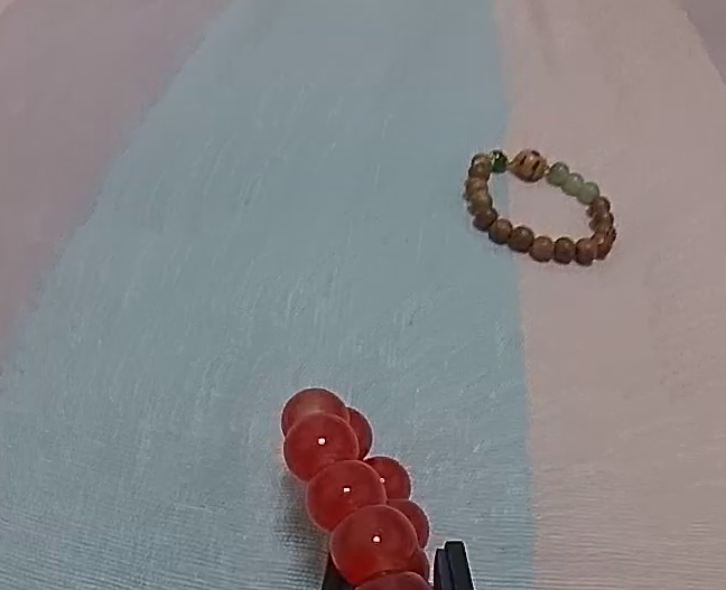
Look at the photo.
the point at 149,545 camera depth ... 15.1 centimetres
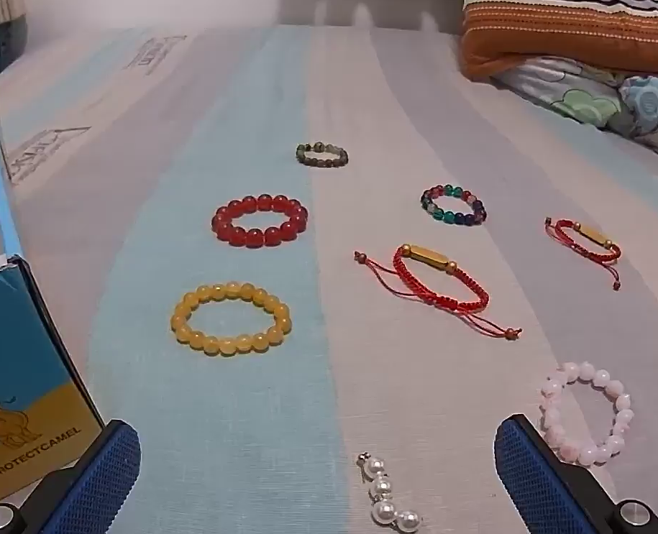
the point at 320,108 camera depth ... 62.9 centimetres
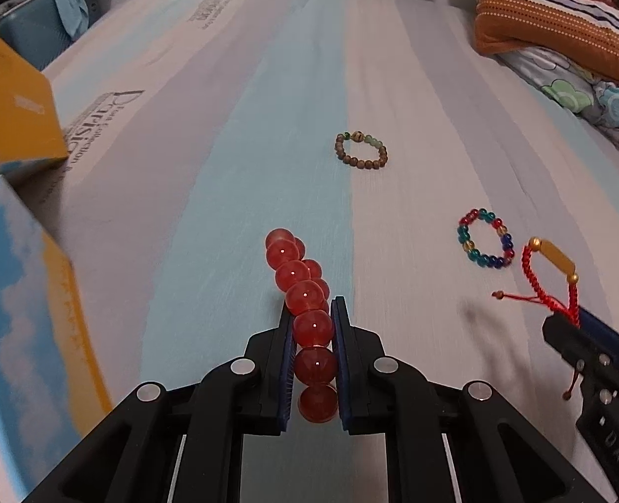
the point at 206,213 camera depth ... 25.4 centimetres
